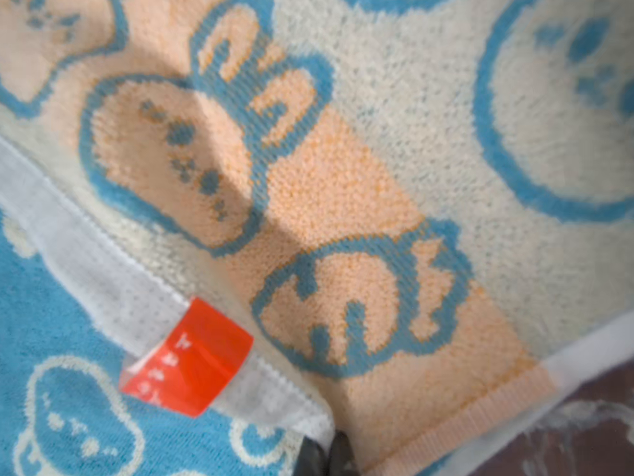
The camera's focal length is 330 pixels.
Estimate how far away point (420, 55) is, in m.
0.075
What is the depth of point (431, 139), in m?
0.078
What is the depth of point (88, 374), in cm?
10.9
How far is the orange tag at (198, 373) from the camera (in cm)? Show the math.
True span: about 1.8 cm
Endpoints: (163, 343), (220, 392)
Span in pixels = sqrt((220 - 163)^2 + (392 - 343)^2) = 75 px
Distance from the camera = focal length * true span / span in pixels = 330 * 1.8 / 75 = 7.9 cm
